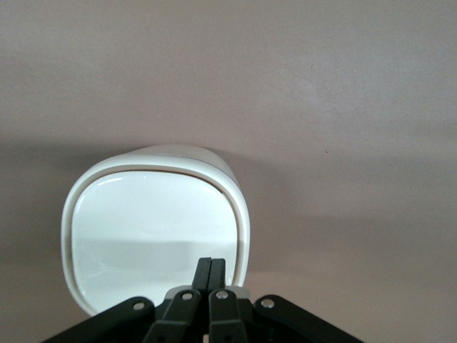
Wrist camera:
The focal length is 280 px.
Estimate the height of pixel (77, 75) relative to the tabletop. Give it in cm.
0.0

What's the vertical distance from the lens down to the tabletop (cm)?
30.4

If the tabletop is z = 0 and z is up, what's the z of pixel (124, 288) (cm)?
13.2

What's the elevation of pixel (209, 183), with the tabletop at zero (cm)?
13.4

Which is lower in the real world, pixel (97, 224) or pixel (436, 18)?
pixel (436, 18)

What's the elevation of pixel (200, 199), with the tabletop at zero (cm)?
13.5

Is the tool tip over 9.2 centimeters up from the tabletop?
yes

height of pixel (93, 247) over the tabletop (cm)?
13.2

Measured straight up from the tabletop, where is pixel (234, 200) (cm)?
13.4

